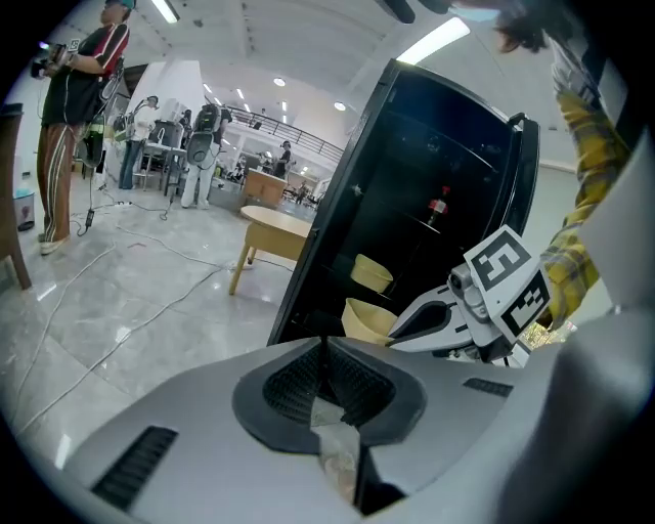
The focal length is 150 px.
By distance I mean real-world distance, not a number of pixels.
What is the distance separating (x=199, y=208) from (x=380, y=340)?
2701 mm

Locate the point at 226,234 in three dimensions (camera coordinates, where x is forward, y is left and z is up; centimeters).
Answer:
(146.6, 106.5, 28.5)

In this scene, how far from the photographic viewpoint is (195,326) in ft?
1.671

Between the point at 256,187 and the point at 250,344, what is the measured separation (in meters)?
2.248

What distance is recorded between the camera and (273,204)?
2271 millimetres

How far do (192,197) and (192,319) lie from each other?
6.808ft

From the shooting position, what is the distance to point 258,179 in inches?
80.77

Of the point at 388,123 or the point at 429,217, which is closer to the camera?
the point at 388,123

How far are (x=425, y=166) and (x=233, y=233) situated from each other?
1789mm

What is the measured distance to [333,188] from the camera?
0.303 metres

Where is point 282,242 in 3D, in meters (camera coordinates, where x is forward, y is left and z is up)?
(0.703, 0.205, 0.092)

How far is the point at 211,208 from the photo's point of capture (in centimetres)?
208.9

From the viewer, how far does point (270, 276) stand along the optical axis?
1.136 metres

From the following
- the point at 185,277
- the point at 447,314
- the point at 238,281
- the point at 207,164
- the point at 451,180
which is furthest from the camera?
the point at 207,164

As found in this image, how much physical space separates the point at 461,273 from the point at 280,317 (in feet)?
1.375

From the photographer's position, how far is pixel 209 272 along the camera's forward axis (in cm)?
84.9

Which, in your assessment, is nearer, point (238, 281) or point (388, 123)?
point (388, 123)

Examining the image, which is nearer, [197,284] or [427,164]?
[427,164]

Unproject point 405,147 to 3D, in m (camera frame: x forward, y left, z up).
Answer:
(0.370, -0.234, 0.339)

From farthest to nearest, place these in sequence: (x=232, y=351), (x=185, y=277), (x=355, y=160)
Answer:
(x=185, y=277), (x=232, y=351), (x=355, y=160)

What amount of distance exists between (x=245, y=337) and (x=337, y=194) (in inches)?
26.52

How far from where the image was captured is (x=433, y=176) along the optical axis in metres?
0.392

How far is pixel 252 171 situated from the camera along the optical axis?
6.512 ft
